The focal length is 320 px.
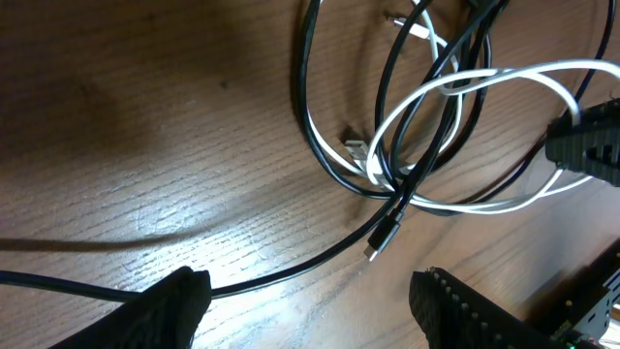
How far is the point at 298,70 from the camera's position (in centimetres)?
15.2

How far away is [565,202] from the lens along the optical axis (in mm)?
324

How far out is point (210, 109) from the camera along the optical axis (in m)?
0.143

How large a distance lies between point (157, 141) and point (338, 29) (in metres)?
0.104

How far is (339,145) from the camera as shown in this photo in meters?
0.179

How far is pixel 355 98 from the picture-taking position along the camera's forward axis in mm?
177

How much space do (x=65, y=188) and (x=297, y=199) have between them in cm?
10.4

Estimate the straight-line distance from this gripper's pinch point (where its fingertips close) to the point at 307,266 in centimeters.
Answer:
8.4

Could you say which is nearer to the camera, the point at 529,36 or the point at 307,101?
the point at 307,101

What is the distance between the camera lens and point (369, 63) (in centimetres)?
17.6

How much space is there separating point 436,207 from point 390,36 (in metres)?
0.118

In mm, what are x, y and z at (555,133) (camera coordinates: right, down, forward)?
(109, -19, 140)

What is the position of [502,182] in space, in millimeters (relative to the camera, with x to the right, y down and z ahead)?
(159, 6, 262)

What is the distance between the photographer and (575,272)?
0.379m

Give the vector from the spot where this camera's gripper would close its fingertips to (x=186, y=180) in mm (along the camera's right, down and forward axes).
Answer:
(-57, -31, 49)

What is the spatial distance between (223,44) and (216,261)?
10.5 cm

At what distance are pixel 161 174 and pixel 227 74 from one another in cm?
5.4

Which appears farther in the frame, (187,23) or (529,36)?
(529,36)

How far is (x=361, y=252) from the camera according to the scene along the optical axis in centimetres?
20.6

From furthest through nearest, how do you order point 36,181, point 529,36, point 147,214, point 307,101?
point 529,36 > point 307,101 > point 147,214 > point 36,181

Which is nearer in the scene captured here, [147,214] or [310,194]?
[147,214]

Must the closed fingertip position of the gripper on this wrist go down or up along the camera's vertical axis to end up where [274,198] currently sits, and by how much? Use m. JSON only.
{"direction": "up", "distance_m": 0.022}

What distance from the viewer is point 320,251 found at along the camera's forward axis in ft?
0.623

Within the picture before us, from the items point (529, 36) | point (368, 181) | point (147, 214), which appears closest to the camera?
point (147, 214)

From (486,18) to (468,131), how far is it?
0.232 feet

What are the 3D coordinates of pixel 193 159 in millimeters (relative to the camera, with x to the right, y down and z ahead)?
(-55, -7, 144)

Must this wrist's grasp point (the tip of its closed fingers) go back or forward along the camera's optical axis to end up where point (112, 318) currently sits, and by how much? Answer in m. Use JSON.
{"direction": "back", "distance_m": 0.032}
